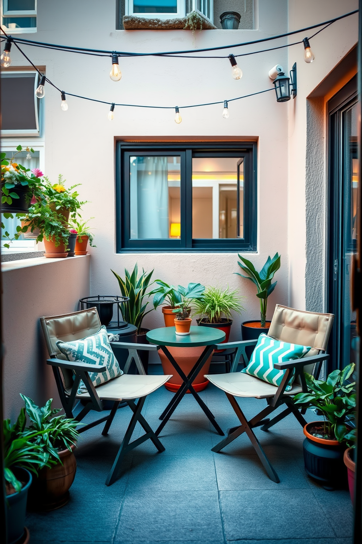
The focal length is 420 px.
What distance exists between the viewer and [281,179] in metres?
4.58

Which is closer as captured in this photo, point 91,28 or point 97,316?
point 97,316

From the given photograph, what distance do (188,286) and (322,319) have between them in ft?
4.20

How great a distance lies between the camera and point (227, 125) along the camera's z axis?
455cm

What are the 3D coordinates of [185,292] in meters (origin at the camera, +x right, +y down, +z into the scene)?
(0.04, 0.18, 3.68)

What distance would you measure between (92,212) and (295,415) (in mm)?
2993

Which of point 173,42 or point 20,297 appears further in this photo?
point 173,42

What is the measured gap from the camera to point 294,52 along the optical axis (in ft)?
13.7

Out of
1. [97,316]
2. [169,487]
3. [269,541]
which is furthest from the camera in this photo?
[97,316]

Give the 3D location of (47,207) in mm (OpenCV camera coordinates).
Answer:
(-1083, -528, 3389)

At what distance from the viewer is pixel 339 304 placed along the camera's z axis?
3486 millimetres

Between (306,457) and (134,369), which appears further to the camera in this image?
(134,369)

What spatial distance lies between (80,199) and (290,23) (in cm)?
291

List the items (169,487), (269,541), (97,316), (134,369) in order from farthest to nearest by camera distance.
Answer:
(134,369), (97,316), (169,487), (269,541)

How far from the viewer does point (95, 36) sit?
4.52m

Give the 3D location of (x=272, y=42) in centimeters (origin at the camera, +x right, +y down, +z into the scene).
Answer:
(98, -245, 446)

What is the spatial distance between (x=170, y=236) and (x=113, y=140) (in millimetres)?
1298

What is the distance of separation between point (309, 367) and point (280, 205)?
2195mm

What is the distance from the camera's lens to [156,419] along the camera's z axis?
3.40 meters

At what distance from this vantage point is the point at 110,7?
4504 mm

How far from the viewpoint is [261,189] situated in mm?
4598

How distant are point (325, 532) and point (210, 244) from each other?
3.21 metres

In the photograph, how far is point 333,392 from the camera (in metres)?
2.44
